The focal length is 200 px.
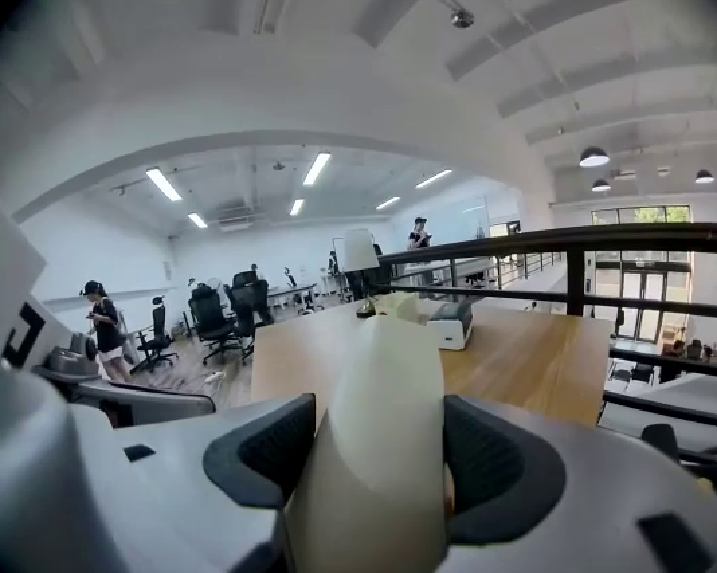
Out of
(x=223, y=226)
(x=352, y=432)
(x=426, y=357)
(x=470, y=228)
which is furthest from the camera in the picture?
(x=223, y=226)

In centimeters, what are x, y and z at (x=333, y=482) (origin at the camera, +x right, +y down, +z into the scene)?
(-1.2, 7.9, 6.1)

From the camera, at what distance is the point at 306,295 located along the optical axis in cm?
469.9

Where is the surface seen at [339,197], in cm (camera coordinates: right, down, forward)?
(-55.8, -245.6, 541.1)

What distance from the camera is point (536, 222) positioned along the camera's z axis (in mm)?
3433

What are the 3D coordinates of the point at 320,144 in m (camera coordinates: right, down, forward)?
(-0.374, -1.330, 1.692)

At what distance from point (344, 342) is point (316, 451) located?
555 millimetres

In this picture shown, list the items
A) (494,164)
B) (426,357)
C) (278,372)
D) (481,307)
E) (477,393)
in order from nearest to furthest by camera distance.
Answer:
(426,357), (477,393), (278,372), (481,307), (494,164)

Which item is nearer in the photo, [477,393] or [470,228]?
[477,393]

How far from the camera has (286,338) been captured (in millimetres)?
766

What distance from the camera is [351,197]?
5.440 meters

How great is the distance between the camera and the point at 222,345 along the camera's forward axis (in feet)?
9.757

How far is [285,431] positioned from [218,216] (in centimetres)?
638.8

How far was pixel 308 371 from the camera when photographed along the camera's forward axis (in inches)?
18.72

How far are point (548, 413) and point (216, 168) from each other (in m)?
4.961

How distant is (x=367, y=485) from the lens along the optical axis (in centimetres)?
5.8

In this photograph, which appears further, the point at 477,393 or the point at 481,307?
the point at 481,307

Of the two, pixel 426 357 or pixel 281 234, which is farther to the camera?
pixel 281 234

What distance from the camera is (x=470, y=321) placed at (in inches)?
19.49

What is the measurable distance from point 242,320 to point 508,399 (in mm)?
2786

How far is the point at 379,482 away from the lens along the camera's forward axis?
58 mm

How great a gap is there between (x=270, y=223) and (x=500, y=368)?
579.0cm

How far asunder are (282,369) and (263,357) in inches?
5.76
